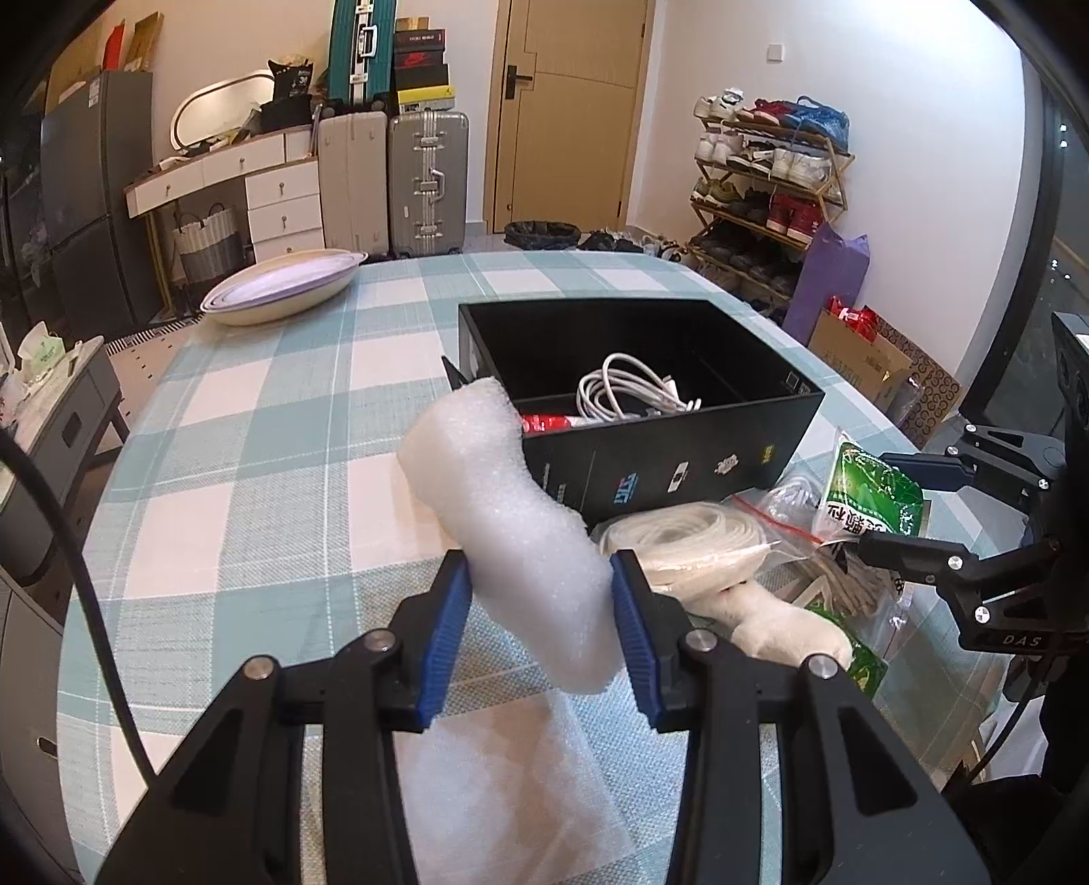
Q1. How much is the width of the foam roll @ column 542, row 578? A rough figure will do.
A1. 3 cm

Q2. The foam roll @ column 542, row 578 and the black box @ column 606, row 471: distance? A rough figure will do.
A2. 8 cm

